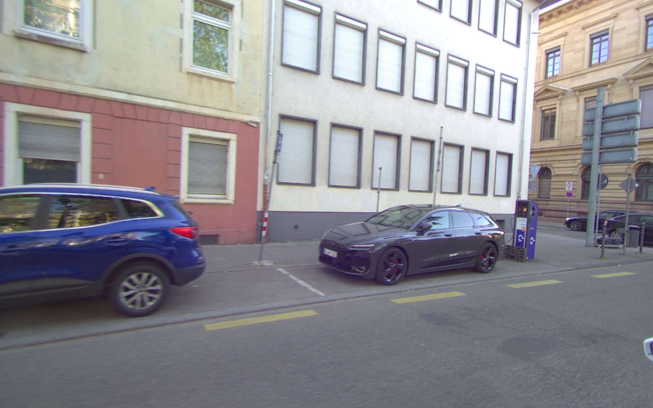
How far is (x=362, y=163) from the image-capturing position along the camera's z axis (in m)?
12.0

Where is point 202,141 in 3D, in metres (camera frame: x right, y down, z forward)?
(-3.39, -1.65, 9.37)

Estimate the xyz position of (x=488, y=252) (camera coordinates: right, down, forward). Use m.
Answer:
(3.94, 1.14, 8.28)

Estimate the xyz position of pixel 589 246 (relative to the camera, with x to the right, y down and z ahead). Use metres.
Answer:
(9.76, 1.50, 12.57)

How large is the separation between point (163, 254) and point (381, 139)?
961 centimetres

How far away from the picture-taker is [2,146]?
7.03 meters

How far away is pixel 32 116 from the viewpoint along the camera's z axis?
738cm

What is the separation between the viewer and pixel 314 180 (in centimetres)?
1112

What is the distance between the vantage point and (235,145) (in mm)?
9698

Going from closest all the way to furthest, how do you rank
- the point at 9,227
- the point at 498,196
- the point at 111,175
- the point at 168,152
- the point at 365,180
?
the point at 9,227, the point at 111,175, the point at 168,152, the point at 365,180, the point at 498,196

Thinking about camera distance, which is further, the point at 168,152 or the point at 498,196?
the point at 498,196

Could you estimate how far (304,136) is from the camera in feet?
36.1

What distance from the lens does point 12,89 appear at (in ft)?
23.1

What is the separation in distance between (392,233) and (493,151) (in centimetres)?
1165

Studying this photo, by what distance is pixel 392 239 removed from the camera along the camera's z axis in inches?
259

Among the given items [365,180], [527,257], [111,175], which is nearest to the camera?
[111,175]

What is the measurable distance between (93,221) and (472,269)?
7.50m

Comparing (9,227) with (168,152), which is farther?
(168,152)

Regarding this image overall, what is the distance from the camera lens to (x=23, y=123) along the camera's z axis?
7.37 meters

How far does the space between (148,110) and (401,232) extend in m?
6.72

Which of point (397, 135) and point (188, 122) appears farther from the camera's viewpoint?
point (397, 135)

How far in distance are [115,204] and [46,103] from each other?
194 inches

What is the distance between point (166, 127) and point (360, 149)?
6.15m
